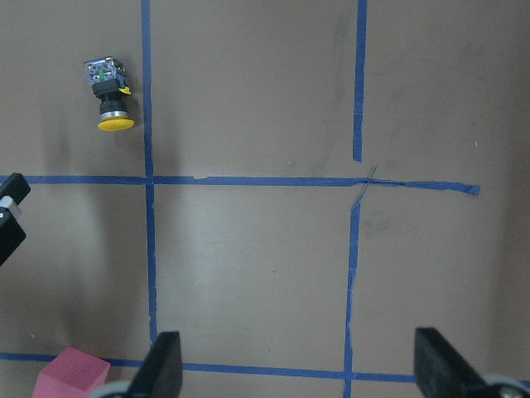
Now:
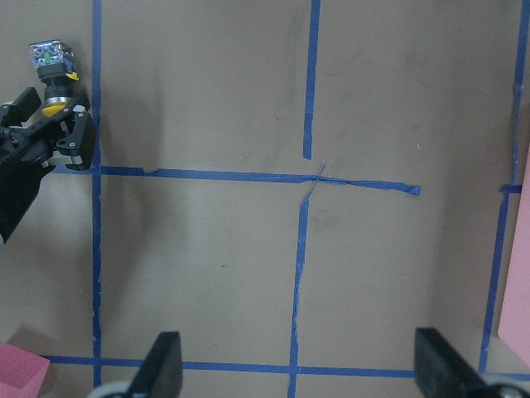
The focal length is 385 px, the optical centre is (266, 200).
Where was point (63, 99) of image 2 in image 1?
[117, 113]
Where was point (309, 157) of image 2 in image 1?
[359, 160]
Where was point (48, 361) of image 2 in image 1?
[108, 364]
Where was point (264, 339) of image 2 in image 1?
[317, 345]
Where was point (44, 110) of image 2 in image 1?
[100, 125]
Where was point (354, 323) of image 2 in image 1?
[410, 329]
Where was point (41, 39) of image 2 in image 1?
[95, 56]
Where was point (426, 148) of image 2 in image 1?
[484, 145]
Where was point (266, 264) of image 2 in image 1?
[317, 269]
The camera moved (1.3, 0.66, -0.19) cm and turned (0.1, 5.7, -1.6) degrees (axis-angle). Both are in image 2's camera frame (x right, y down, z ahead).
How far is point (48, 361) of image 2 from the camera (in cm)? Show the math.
In image 1: (108, 364)
Lens distortion: small
With the camera's turn undone = (108, 364) rotated by (-0.1, -5.7, 1.6) degrees = (56, 368)
Parallax in x = 56 - 48 = 8 px, too small to triangulate
Depth ≈ 47.1 cm
